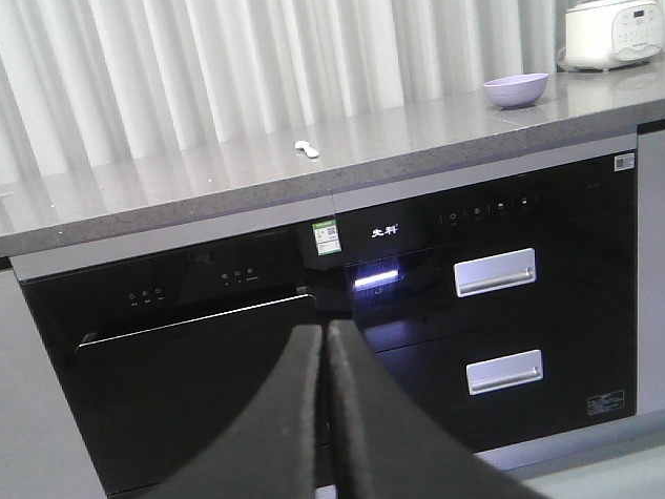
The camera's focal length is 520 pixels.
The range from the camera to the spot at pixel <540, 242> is 106.8 cm.
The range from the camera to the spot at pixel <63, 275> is 96.0 cm.
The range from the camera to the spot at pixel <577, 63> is 147.7 cm.
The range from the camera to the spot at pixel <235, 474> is 6.5 cm.
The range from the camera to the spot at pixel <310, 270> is 102.7 cm.
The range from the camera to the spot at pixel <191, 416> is 109.6 cm.
